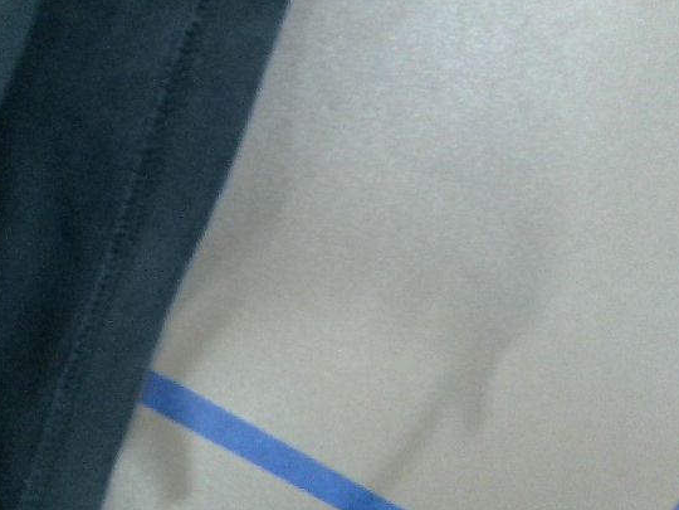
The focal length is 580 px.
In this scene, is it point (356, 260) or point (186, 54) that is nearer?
point (186, 54)

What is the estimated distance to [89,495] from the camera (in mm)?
152

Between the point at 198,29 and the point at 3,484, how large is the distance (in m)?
0.123

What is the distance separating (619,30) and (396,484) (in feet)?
0.506

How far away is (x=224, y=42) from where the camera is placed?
0.141 metres

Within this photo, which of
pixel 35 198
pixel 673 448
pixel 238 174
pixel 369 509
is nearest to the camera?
pixel 35 198

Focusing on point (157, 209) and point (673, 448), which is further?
point (673, 448)

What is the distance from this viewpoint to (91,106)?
0.439 feet

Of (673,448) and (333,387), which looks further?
(673,448)

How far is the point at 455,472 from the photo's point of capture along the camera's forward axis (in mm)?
186

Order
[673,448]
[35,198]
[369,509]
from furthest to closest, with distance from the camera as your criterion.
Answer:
[673,448]
[369,509]
[35,198]

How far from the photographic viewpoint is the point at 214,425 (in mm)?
163

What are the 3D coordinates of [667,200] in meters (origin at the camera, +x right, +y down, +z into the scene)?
(0.106, -0.017, 0.193)

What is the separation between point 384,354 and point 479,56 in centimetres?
9.1

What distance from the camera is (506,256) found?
18.0 cm

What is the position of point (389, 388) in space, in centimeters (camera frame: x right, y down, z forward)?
(1.5, 4.0, 17.6)

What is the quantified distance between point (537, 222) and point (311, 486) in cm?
10.6

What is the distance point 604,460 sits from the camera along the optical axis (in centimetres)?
20.1

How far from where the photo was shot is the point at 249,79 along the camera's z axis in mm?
145

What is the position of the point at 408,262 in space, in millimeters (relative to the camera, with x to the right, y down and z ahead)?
(20, 2, 172)

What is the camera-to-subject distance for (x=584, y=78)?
17.9 cm

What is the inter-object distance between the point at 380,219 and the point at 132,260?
69mm

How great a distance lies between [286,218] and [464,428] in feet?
0.289
